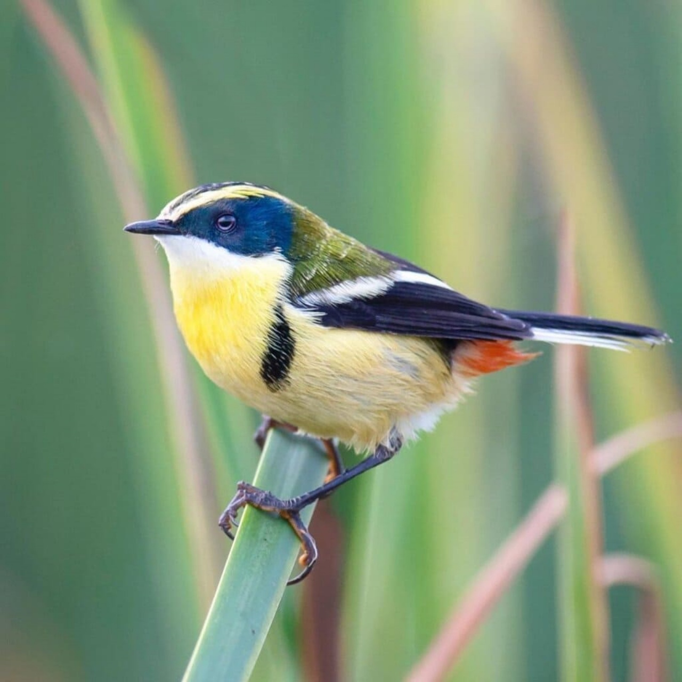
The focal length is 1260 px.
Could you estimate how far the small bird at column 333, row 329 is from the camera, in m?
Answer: 0.232 m or so.
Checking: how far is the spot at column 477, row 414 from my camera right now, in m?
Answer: Looks like 0.259 m.
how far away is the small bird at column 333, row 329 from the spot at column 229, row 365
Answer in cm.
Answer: Straight line: 2.2 cm.
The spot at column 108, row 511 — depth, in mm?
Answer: Around 265 mm.
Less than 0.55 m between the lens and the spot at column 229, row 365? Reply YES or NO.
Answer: YES
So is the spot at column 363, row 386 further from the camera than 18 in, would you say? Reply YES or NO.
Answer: NO
